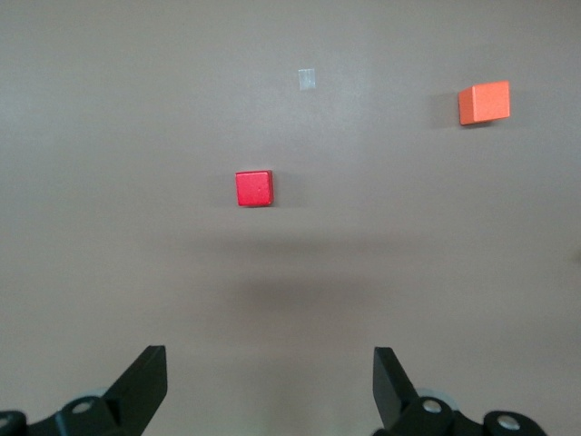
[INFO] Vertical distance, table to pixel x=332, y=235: 0.000m.
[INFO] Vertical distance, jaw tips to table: 0.410m.
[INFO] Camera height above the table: 0.561m.
